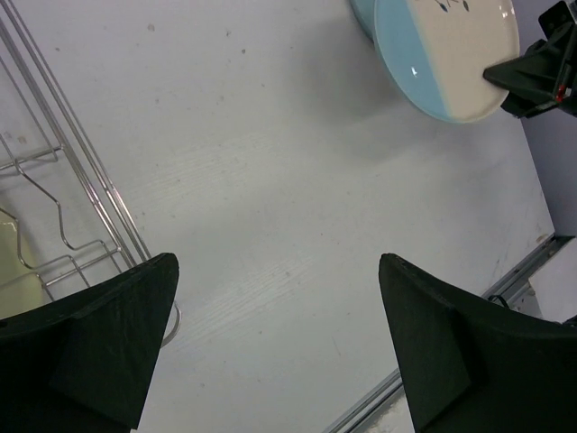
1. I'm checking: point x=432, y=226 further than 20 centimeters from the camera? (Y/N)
Y.
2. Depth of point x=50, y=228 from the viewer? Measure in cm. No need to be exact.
33 centimeters.
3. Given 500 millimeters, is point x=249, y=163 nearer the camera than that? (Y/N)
Y.
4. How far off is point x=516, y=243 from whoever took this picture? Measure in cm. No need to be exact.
67 centimeters.
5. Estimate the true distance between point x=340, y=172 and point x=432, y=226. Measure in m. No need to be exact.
0.19 meters.
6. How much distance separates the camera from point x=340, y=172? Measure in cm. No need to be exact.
49 centimeters.
